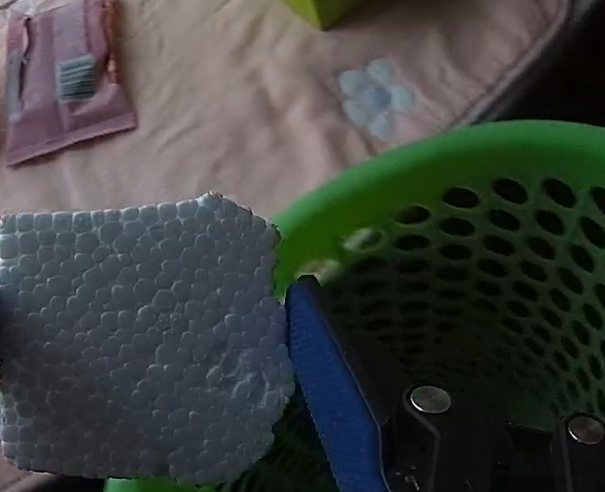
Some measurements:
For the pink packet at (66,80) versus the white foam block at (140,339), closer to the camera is the white foam block.
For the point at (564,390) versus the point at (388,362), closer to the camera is the point at (388,362).
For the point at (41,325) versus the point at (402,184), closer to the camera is the point at (41,325).
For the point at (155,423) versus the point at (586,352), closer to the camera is the point at (155,423).
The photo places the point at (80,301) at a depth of 4.3 in.
